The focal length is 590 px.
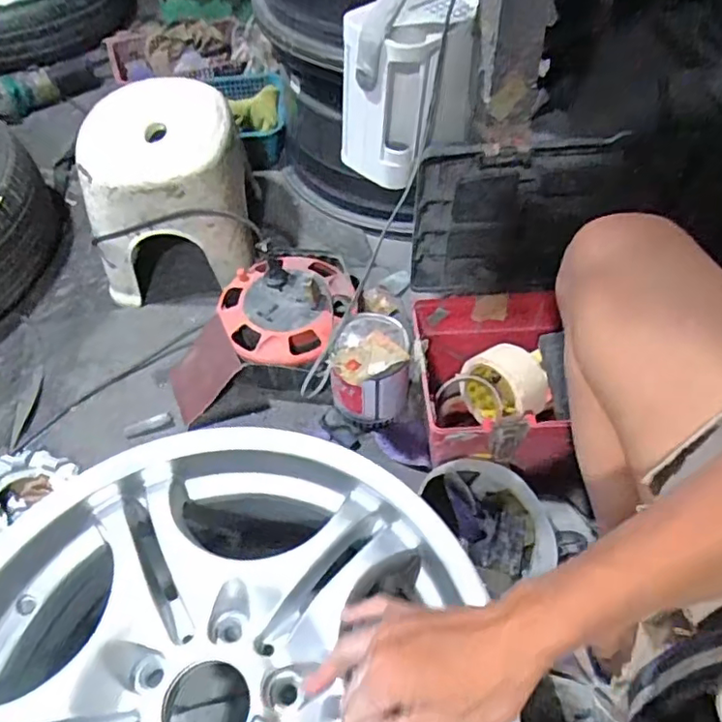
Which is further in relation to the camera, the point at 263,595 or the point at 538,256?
the point at 538,256

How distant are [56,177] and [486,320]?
2.888ft

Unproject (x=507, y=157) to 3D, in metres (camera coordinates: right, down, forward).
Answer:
(0.147, -0.204, 0.594)

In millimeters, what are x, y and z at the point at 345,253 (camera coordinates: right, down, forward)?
(-25, -183, 1003)

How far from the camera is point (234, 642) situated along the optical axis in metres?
0.511

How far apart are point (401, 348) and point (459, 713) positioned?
0.444 metres

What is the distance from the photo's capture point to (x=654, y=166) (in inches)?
24.89

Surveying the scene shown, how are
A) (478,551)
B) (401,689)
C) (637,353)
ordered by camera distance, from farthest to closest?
(478,551)
(637,353)
(401,689)

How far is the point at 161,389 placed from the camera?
844mm

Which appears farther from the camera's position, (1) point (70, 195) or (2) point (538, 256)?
(1) point (70, 195)

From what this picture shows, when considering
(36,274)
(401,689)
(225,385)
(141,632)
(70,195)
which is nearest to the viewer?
(401,689)

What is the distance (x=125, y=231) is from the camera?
0.839m

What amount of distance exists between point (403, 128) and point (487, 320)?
0.264 m

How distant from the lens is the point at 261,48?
1127 millimetres

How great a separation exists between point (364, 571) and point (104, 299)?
2.185 feet

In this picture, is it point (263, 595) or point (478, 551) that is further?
point (478, 551)

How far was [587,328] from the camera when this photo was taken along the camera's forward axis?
0.454 metres

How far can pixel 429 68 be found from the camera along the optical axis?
1.810 feet

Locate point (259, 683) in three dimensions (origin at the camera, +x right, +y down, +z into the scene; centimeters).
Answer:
(-8.0, 25.4, 46.7)

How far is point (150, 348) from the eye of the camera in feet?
2.892

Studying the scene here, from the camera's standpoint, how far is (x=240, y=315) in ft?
2.681

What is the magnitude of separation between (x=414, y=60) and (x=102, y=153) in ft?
1.578

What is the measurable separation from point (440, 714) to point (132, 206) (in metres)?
0.717
